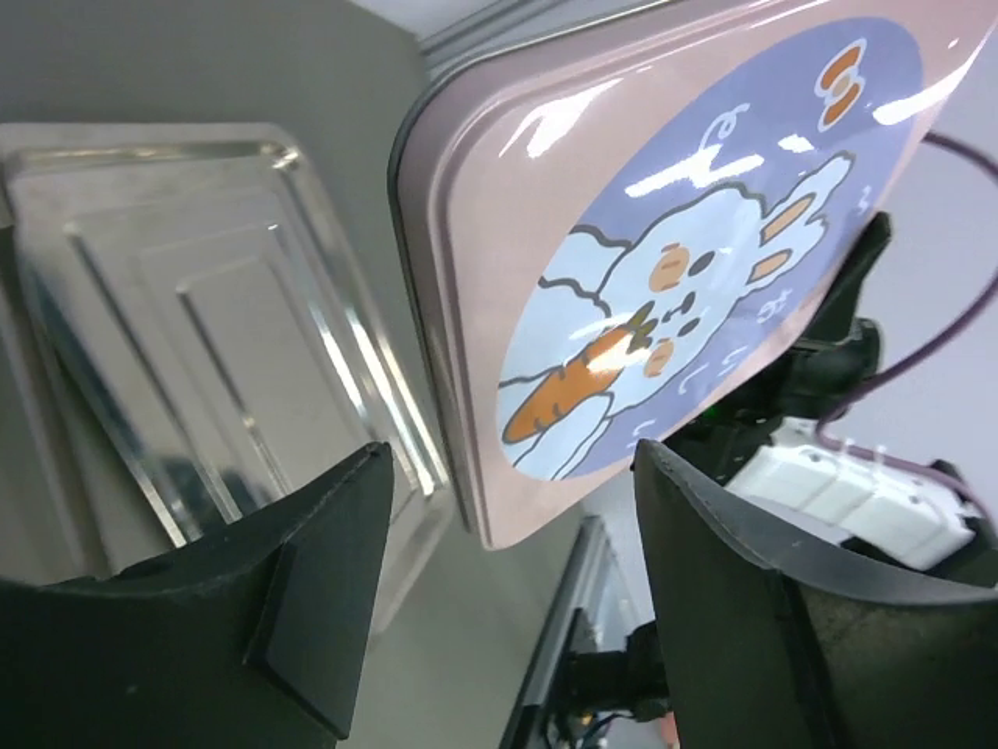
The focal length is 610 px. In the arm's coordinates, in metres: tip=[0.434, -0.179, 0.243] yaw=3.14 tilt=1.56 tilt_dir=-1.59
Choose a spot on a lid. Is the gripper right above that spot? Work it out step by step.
Lid: at (635, 194)
Going straight down, the gripper lands at: (11, 597)
Gap right in the picture ≈ -0.032 m, ignoring height (the point only appears right of the landing spot because of the viewpoint)
Gap up in the picture ≈ 0.034 m
Picture right, in the arm's axes = (cos(yaw), sin(yaw)) = (cos(3.14), sin(3.14)) = (-1.000, 0.002)
Picture up, in the arm's axes = (-sin(yaw), cos(yaw)) = (-0.002, -1.000)
Move = gap right × picture right + gap up × picture up = -0.032 × (-1.000, 0.002) + 0.034 × (-0.002, -1.000) = (0.032, -0.034) m
Target = tip + move = (0.434, -0.179) + (0.032, -0.034) = (0.466, -0.213) m
Length of the move = √(0.032² + (-0.034)²) = 0.047 m
Lined up (within 0.02 m)? 0.047 ≥ 0.02, so no
